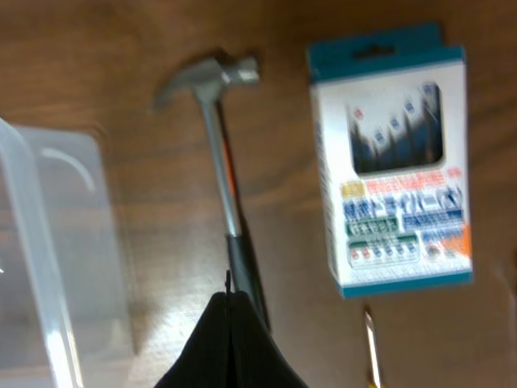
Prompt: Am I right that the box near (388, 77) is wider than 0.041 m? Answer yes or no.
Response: yes

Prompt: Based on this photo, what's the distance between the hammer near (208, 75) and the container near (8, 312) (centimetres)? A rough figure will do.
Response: 21 cm

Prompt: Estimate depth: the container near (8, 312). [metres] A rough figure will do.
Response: 0.24 m

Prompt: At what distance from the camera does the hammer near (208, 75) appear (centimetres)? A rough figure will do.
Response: 19 cm

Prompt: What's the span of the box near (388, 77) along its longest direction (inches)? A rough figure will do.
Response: 6 in

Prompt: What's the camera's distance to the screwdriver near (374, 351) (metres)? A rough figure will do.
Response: 0.23 m

